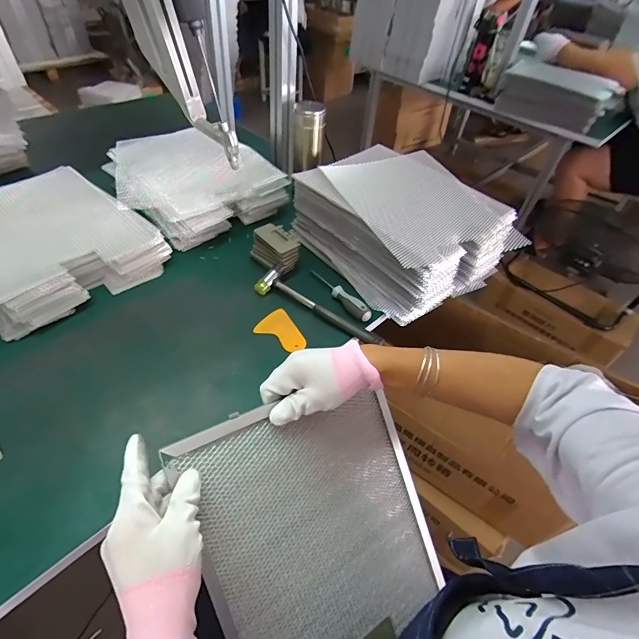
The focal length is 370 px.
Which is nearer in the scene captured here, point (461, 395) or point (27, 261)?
point (461, 395)

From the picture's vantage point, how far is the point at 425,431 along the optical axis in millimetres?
728

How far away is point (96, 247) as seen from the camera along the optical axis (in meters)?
0.62

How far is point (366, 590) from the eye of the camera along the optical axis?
0.43 meters

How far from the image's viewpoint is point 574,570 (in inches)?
9.58

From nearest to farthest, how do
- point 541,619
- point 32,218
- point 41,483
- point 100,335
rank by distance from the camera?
point 541,619
point 41,483
point 100,335
point 32,218

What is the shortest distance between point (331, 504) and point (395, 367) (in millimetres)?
178

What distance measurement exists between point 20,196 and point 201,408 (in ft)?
1.80

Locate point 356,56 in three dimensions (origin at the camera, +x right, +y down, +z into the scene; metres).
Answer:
(0.182, -1.289, 1.830)

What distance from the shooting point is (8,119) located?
0.85 metres

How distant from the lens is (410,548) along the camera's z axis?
47.0cm

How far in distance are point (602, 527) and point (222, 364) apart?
0.47 meters

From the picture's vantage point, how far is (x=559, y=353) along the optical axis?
2.355 feet

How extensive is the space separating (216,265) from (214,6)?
59.6 centimetres

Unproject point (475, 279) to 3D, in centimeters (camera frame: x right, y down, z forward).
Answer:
(29.4, -7.6, 70.7)

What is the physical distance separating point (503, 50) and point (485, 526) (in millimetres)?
1635

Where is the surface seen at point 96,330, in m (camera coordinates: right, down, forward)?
(-0.349, 0.018, 0.585)

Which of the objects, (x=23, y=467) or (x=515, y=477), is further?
(x=515, y=477)

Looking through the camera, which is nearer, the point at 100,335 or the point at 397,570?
the point at 397,570

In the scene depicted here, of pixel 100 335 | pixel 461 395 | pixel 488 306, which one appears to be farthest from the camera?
pixel 488 306

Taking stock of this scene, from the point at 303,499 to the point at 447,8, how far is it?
5.840ft

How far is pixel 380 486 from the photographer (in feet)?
1.50

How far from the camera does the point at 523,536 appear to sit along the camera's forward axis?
2.370ft
